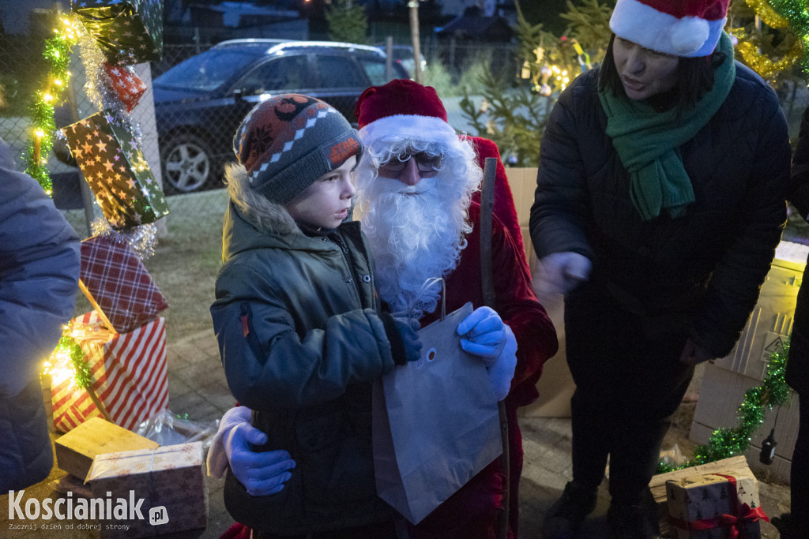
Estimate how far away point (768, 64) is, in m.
2.879
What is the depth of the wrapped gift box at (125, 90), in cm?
297.5
